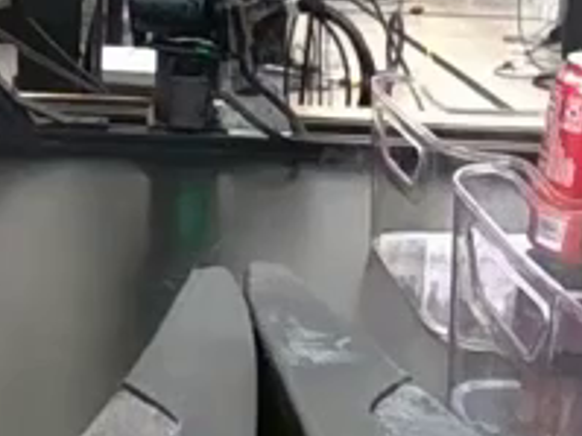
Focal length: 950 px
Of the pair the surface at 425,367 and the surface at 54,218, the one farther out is the surface at 54,218.
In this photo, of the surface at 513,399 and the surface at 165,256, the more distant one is the surface at 165,256.
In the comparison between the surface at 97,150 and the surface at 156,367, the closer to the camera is the surface at 156,367.
